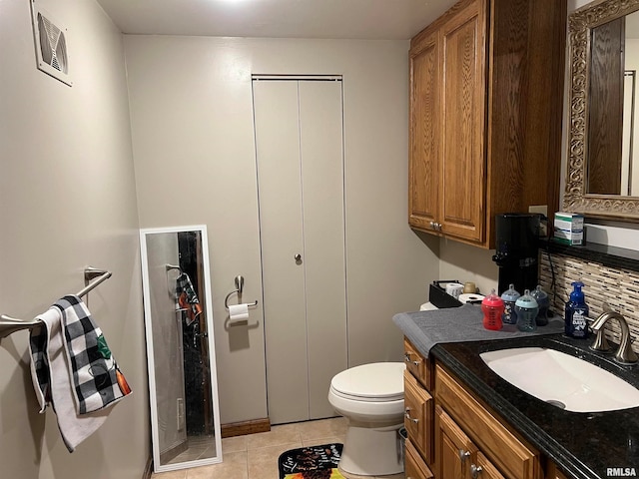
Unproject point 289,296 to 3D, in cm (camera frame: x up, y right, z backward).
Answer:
(-35, -18, -283)

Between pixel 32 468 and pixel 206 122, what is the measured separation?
1.89 metres

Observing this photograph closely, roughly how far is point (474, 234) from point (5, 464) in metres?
1.80

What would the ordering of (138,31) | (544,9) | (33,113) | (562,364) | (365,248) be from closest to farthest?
(33,113) → (562,364) → (544,9) → (138,31) → (365,248)

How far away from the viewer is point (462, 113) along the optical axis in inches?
83.0

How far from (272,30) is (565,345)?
203 centimetres

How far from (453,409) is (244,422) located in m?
1.66

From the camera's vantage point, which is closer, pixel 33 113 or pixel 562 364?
pixel 33 113

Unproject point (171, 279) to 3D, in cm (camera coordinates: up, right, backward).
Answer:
(-23, -84, -265)

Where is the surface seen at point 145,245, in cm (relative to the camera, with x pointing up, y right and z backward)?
(-4, -97, -260)

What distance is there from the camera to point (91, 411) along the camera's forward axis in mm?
1256

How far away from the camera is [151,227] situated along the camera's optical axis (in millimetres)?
2625

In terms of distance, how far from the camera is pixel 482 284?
96.6 inches

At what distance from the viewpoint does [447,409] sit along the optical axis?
163 cm

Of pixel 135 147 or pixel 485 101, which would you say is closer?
pixel 485 101

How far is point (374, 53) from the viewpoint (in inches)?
107

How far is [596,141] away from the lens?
1747 mm

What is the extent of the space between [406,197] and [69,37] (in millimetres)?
1939

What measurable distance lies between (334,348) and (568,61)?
1971 millimetres

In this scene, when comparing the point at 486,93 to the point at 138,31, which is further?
the point at 138,31

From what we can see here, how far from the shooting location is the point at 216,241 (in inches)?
106

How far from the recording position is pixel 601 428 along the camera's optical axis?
1095 mm

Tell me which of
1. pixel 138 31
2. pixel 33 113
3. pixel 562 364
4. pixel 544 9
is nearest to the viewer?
pixel 33 113
